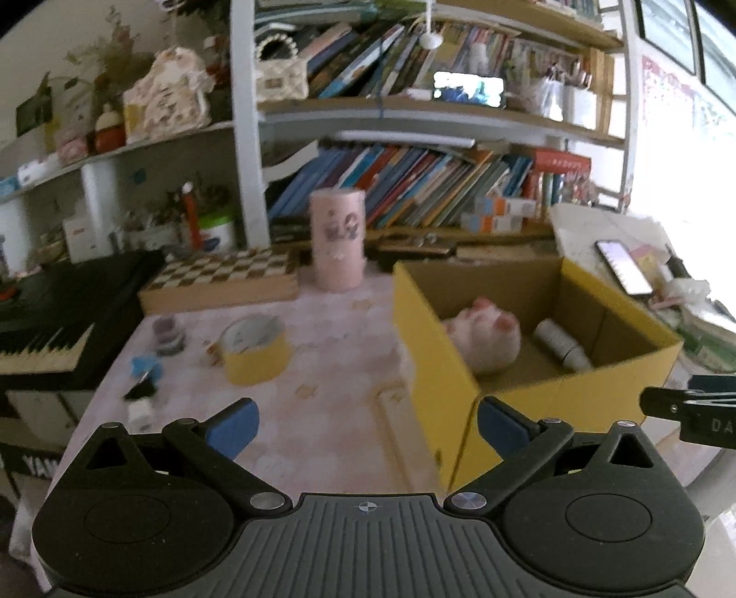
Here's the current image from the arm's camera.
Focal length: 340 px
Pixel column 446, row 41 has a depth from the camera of 56.2 cm.
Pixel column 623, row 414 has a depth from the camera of 24.3 cm.
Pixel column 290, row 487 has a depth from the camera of 26.0 cm.
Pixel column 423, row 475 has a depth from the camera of 27.0 cm.
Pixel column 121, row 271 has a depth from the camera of 55.1 cm.
